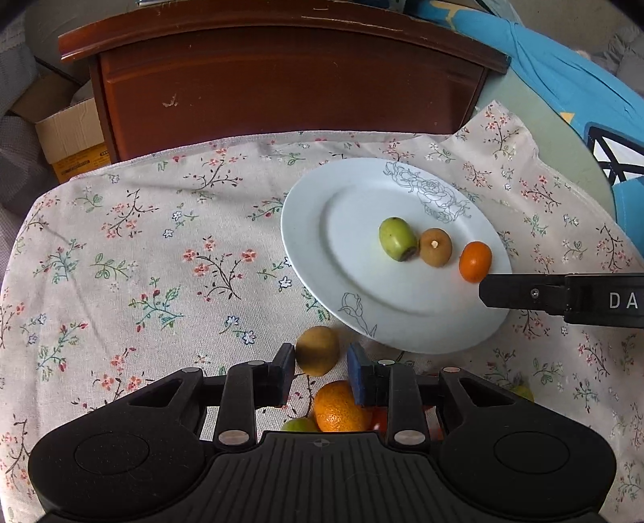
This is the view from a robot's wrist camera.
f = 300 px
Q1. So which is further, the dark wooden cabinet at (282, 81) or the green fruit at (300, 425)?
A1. Probably the dark wooden cabinet.

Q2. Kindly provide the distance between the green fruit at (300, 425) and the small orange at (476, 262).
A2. That's roughly 17.2 centimetres.

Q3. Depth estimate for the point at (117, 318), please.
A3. 16.9 centimetres from the camera.

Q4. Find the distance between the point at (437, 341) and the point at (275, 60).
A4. Somewhere around 26.6 centimetres.

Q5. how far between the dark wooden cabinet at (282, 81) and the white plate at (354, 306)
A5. The distance is about 21.7 centimetres.

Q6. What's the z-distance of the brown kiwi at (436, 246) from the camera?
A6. About 21.2 centimetres from the camera.

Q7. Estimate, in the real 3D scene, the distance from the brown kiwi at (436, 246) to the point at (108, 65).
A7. I'd say 30.9 centimetres.

